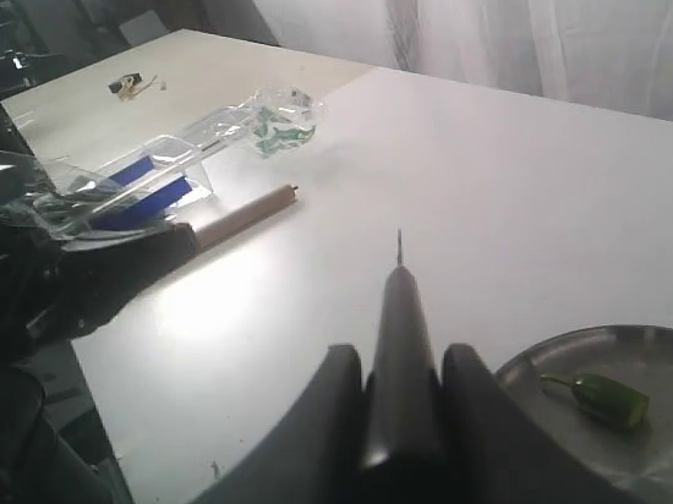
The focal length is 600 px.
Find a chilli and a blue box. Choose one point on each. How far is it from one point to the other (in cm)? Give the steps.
Chilli: at (607, 398), depth ≈ 45.9 cm
Blue box: at (140, 193), depth ≈ 94.0 cm
Difference in the image plane ≈ 58.1 cm
Depth difference = 94.0 − 45.9 = 48.1 cm
Straight-line distance = √(difference in the image plane² + depth difference²) = √(58.1² + 48.1²) = 75.4 cm
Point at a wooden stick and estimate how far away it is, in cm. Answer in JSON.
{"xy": [246, 215], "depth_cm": 89.1}
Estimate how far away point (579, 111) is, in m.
0.910
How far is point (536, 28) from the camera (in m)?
1.076
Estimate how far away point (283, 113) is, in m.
1.063
